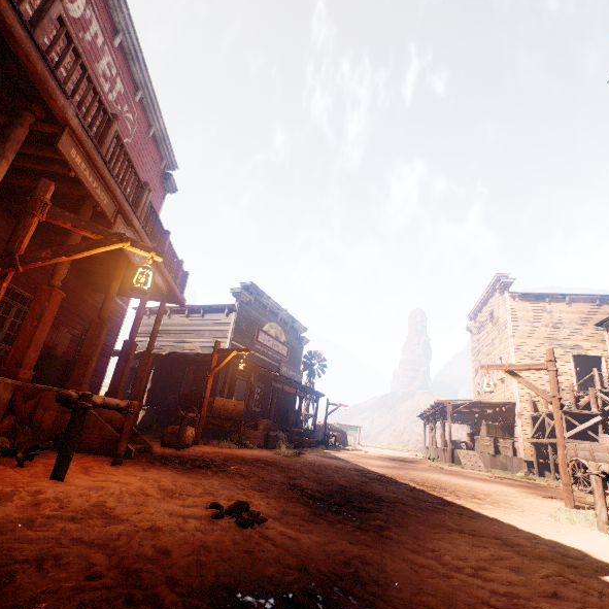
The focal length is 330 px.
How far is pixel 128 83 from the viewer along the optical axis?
40.4ft

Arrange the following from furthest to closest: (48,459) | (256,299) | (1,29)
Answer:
(256,299), (48,459), (1,29)

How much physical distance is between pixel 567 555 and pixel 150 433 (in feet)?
38.5

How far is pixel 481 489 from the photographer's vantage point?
811 cm

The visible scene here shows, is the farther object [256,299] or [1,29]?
[256,299]

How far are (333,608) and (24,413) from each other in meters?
6.26

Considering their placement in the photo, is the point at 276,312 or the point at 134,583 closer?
the point at 134,583

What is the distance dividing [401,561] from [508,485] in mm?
10799

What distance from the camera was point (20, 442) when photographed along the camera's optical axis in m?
5.37

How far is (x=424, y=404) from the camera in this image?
70.3 m

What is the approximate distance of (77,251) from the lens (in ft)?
13.8

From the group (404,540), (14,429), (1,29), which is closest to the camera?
(404,540)

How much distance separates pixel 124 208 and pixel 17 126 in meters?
2.23

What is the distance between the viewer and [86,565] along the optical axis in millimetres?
1756

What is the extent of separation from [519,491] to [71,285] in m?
15.1

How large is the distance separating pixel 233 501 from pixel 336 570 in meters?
1.69

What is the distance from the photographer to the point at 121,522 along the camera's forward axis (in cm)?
250

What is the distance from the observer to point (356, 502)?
445cm

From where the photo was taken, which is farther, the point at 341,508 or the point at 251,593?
the point at 341,508

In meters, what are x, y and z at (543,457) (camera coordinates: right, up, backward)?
(13.40, -8.57, -18.14)

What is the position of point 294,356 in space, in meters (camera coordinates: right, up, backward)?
(-0.81, -4.14, -26.17)

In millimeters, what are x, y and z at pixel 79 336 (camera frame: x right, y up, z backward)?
(-7961, -1155, -11795)

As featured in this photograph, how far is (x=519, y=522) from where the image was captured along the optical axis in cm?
446
